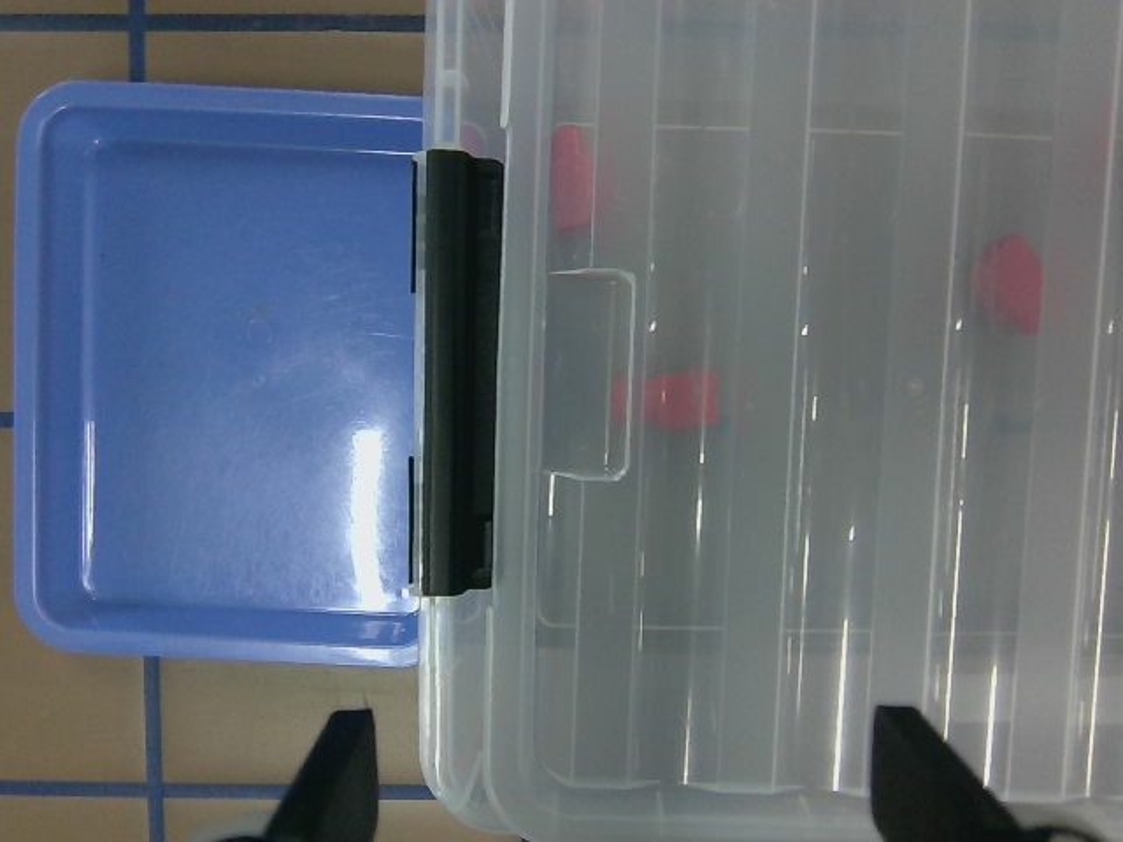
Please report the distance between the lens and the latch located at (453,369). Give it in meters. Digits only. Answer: 0.320
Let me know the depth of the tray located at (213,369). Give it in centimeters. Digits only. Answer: 49.2
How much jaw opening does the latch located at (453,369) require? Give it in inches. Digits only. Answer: 1.2
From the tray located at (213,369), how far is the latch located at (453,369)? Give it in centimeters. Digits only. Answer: 24.2
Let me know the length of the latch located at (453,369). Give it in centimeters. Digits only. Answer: 17.5
